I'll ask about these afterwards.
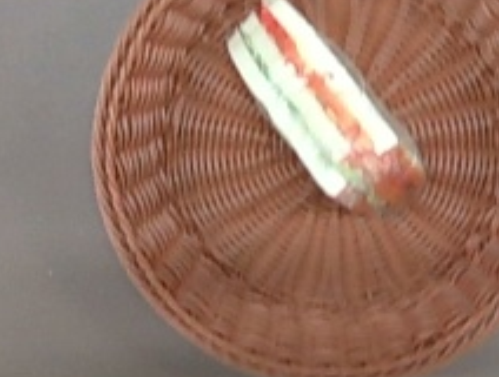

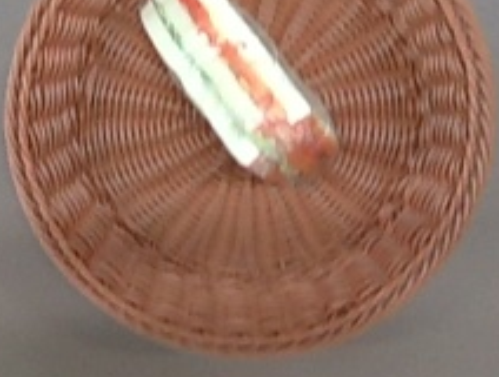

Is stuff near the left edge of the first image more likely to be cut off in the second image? yes
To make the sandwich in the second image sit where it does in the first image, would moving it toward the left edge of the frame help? no
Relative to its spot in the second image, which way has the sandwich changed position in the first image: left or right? right
